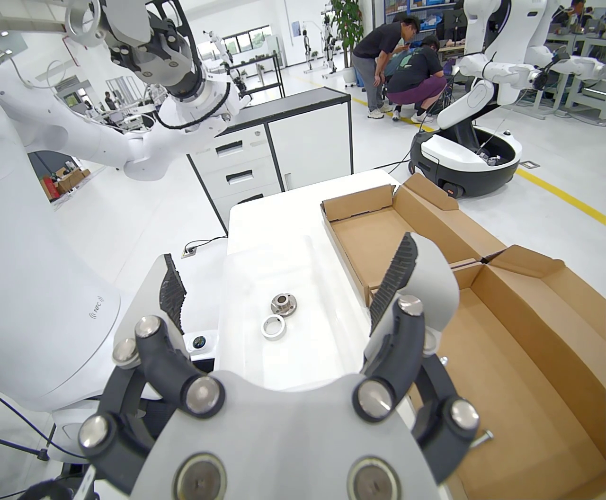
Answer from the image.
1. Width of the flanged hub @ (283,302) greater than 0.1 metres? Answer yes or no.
no
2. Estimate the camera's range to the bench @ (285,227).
0.708 metres
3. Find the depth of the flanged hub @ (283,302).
0.487 metres
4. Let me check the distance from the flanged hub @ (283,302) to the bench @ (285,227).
0.281 metres
